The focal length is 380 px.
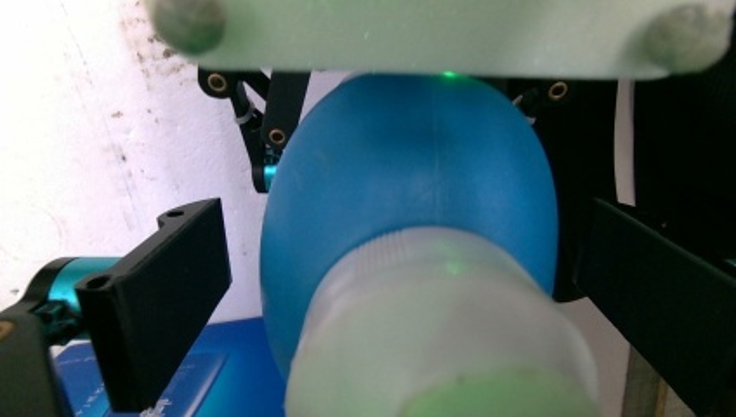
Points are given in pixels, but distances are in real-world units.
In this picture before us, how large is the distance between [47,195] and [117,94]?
97mm

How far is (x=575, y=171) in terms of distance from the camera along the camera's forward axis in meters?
0.34

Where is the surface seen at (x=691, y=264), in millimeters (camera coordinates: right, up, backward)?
(59, -10, -68)

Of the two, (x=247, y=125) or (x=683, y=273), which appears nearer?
(x=683, y=273)

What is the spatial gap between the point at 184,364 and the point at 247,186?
13.6cm

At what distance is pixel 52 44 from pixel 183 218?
0.27m

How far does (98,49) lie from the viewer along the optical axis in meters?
0.26

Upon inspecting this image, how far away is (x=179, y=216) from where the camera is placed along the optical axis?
0.09m

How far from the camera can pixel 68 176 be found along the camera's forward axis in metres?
0.28

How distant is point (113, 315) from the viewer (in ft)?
0.20

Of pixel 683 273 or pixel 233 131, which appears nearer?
pixel 683 273

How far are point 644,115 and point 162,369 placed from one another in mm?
399

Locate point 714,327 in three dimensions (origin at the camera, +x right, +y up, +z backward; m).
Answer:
(0.059, -0.020, -0.064)

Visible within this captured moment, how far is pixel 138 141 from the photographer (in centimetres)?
27.8

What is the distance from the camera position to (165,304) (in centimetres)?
7.5

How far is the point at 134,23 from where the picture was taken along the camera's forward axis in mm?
258

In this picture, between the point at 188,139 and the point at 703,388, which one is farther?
the point at 188,139

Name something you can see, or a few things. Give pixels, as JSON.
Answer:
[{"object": "cap", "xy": [443, 339]}]
